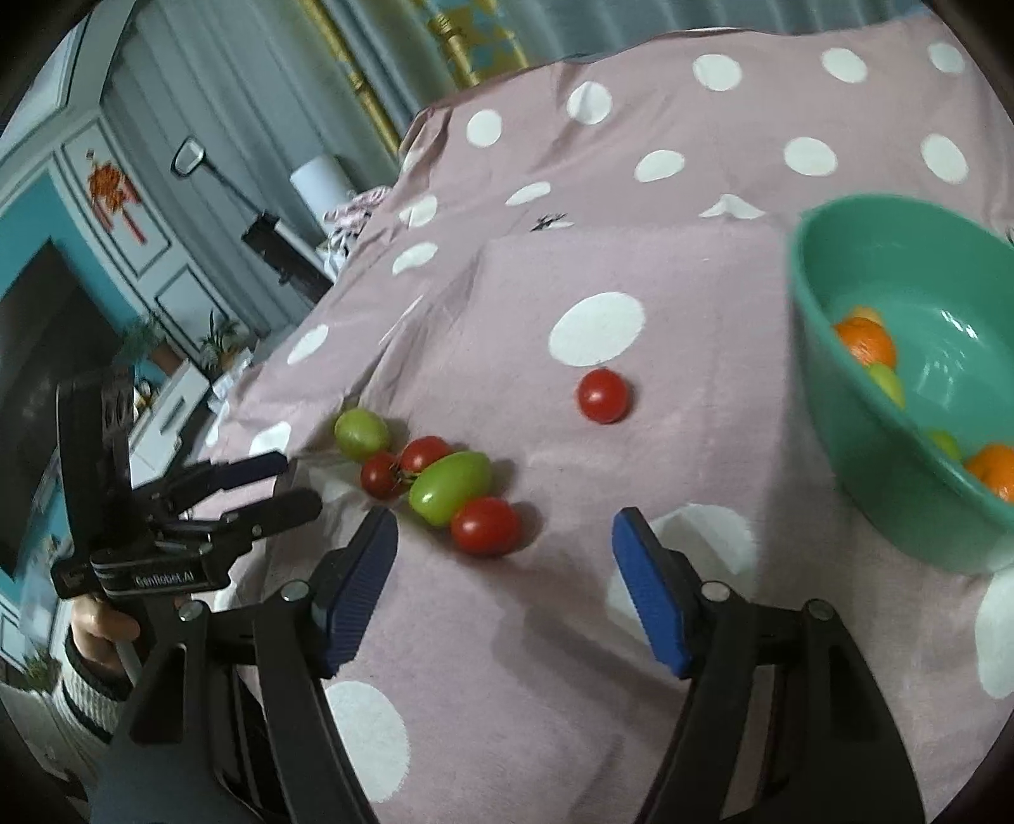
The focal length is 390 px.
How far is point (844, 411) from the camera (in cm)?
9.5
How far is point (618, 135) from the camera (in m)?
0.431
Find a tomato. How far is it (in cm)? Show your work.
Pixel: (487, 525)
Edges: (450, 526), (520, 526)
Apparent size = 520 − 450 = 70 px
Actual size ≈ 3.1 cm
Depth = focal length × actual size / apparent size = 390 × 3.1 / 70 = 17.3 cm
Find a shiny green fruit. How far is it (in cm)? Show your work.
Pixel: (459, 479)
Edges: (416, 512), (487, 457)
Apparent size = √((487 − 416)² + (512 − 457)²) = 90 px
Actual size ≈ 4.5 cm
Depth = focal length × actual size / apparent size = 390 × 4.5 / 90 = 19.5 cm
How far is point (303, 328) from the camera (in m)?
0.508
